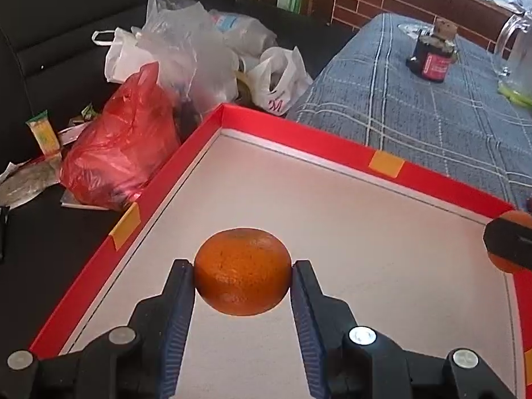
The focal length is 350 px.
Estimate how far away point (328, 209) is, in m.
0.235
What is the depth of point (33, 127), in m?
0.727
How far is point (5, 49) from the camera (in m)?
0.651
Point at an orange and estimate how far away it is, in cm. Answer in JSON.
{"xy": [516, 216], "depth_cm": 14.5}
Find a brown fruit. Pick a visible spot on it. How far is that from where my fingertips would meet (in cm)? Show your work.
Where the fingertips would meet: at (241, 270), depth ~ 13.1 cm
Brown fruit: at (244, 267), depth ~ 10.8 cm
Ahead = object depth - fingertip depth = 10.8 - 13.1 = -2.3 cm
Right of the fingertips ~ 0.1 cm
Down from the fingertips ~ -0.7 cm
Total distance = sqrt(ahead**2 + right**2 + down**2) = sqrt((-2.3)**2 + 0.1**2 + (-0.7)**2) = 2.4 cm
